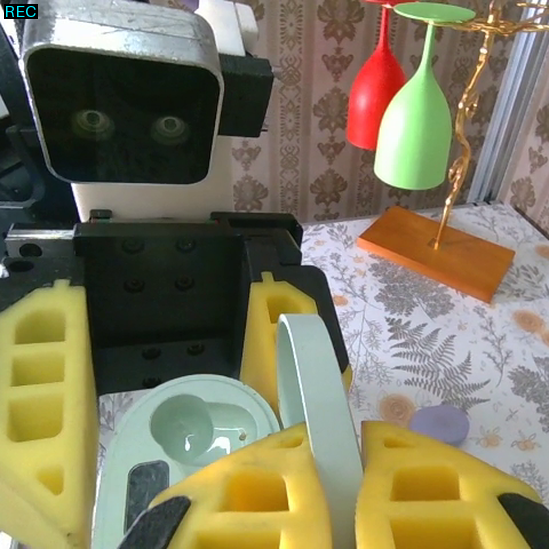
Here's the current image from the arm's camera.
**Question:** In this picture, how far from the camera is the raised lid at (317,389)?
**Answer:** The camera is 8.3 cm from the raised lid at (317,389).

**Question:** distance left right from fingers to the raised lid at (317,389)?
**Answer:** Just about 0.5 cm left.

